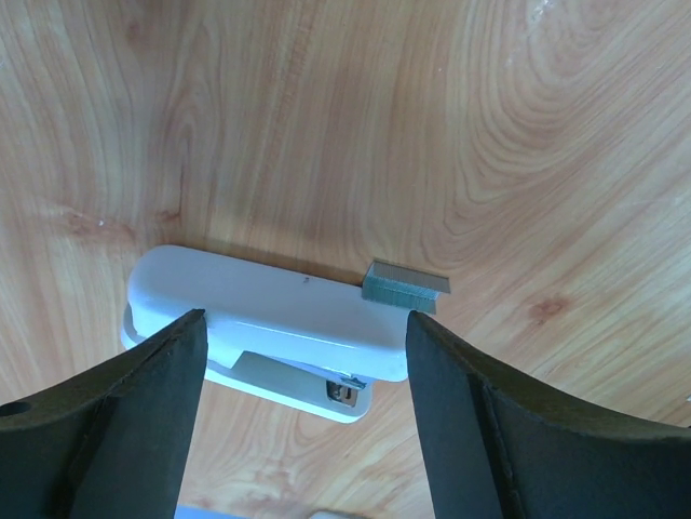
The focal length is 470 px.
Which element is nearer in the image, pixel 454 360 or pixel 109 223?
pixel 454 360

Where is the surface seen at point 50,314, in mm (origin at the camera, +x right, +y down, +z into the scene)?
(-133, 25, 199)

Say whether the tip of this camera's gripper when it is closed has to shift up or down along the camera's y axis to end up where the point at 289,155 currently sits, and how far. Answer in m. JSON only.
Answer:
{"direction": "up", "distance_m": 0.049}

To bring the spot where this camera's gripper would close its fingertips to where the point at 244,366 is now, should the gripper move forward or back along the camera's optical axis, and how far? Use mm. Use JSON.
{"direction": "forward", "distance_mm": 20}

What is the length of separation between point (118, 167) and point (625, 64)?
141 mm

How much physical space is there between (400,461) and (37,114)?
10.40 inches

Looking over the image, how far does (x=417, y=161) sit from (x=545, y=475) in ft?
0.30

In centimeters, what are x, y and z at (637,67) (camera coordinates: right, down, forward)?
(6.9, -4.6, 11.6)

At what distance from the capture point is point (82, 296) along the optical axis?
189 millimetres

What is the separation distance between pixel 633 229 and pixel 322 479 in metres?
0.26

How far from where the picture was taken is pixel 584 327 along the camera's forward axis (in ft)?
0.61

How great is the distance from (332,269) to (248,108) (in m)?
0.07

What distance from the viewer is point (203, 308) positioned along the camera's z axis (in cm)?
14.9

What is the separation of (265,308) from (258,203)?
0.112 feet

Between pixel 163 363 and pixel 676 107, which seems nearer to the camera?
pixel 163 363

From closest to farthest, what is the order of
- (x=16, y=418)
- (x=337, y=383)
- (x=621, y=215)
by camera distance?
1. (x=16, y=418)
2. (x=621, y=215)
3. (x=337, y=383)

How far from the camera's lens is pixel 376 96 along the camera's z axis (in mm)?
123

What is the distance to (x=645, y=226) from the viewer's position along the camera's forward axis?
0.492 feet

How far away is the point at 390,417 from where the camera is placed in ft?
0.82

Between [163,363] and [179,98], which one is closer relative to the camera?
[163,363]

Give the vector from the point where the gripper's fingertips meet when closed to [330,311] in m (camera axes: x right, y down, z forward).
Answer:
(0.008, -0.001, 0.008)

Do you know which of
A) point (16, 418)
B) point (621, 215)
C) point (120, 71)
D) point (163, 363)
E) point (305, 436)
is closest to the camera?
point (16, 418)

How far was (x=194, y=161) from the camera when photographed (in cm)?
13.9

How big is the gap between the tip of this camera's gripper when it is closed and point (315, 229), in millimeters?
30

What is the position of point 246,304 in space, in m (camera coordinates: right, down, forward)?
(-0.033, 0.015, 0.152)

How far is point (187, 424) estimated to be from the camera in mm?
120

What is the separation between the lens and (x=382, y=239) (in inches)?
6.25
